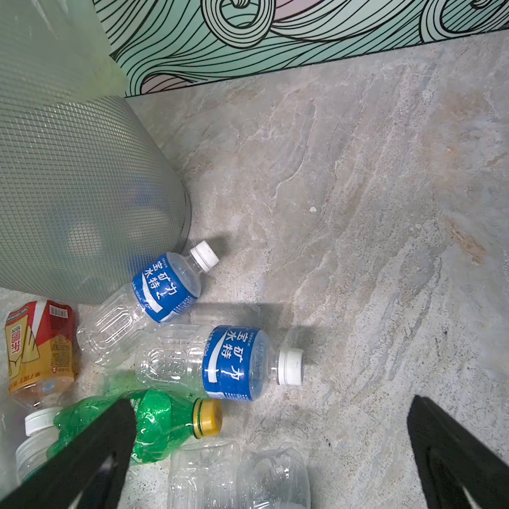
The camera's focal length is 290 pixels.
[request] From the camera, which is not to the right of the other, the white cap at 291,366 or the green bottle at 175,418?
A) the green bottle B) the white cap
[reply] A) the green bottle
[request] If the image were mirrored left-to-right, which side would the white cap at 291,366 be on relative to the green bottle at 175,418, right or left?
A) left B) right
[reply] A) left
